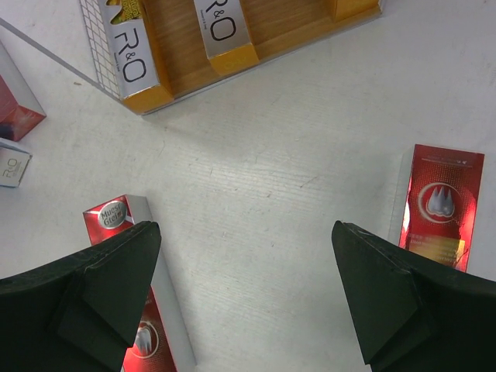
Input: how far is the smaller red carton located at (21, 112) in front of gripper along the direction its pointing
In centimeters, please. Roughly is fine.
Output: approximately 23 centimeters
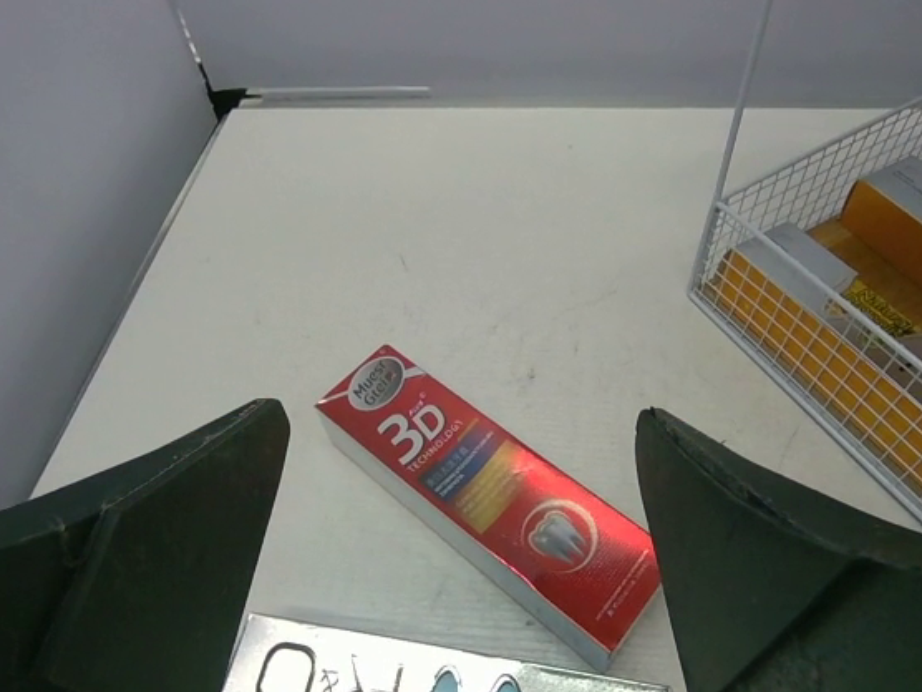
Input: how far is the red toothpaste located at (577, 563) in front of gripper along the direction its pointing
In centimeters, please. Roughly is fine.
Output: approximately 3 centimeters
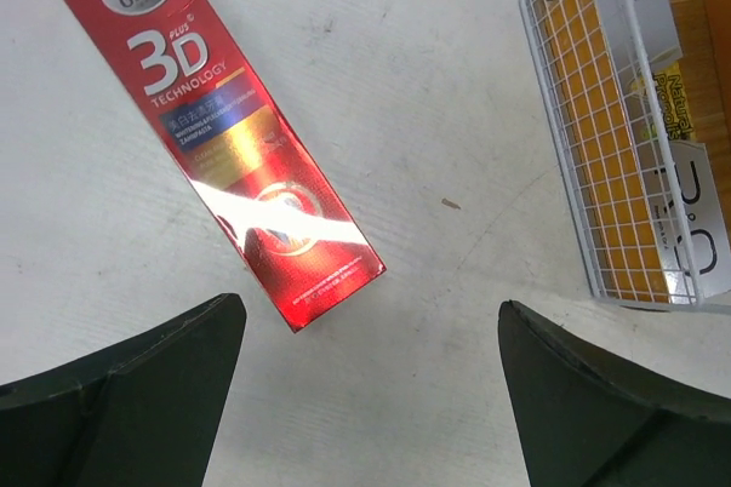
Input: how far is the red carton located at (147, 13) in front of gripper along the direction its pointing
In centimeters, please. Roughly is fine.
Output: approximately 14 centimeters
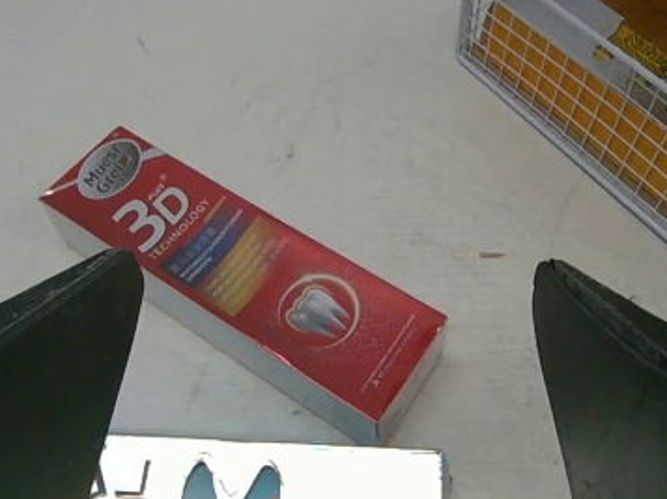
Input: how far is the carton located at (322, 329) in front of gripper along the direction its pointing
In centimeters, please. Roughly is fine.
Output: approximately 7 centimeters
